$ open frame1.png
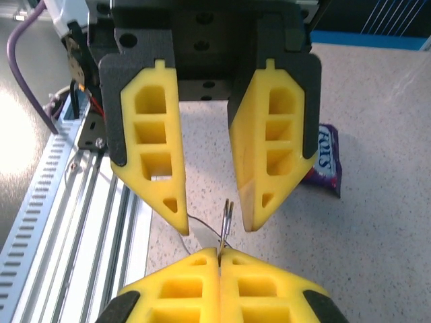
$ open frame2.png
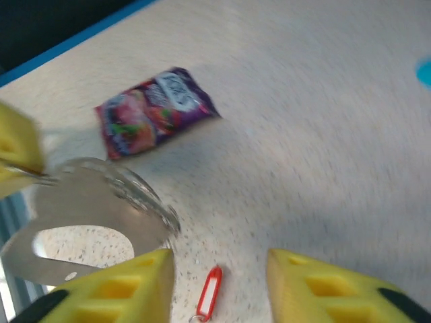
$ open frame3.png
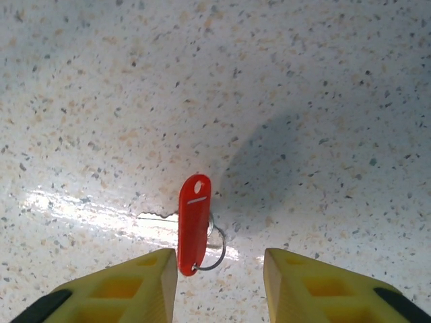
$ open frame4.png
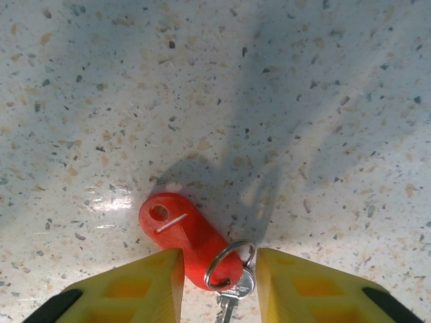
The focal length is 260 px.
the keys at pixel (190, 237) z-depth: 9 cm
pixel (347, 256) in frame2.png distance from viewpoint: 24 cm
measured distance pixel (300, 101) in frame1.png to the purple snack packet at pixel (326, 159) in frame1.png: 32 cm
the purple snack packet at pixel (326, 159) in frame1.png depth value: 40 cm
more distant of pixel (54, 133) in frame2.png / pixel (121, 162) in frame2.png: pixel (54, 133) in frame2.png
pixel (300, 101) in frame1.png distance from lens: 10 cm
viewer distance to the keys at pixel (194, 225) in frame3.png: 12 cm
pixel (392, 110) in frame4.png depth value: 9 cm
